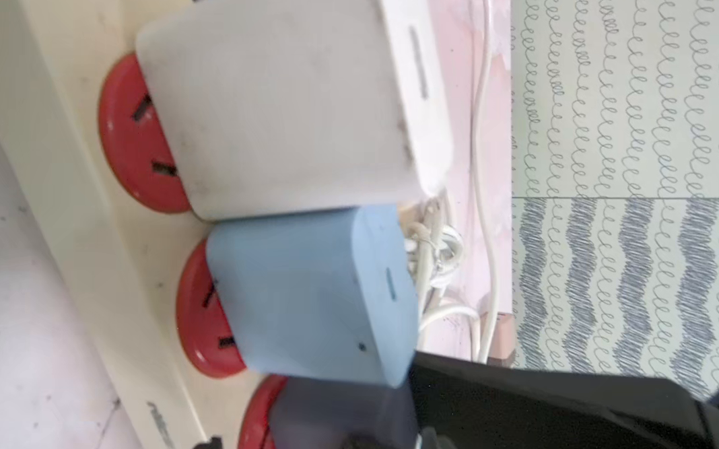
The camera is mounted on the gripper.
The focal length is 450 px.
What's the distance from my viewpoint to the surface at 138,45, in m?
0.095
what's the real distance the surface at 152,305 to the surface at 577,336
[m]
0.622
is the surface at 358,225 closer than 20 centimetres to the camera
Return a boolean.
True
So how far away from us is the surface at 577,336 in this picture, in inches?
24.3
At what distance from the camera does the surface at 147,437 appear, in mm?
122
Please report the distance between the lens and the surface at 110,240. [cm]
9.6
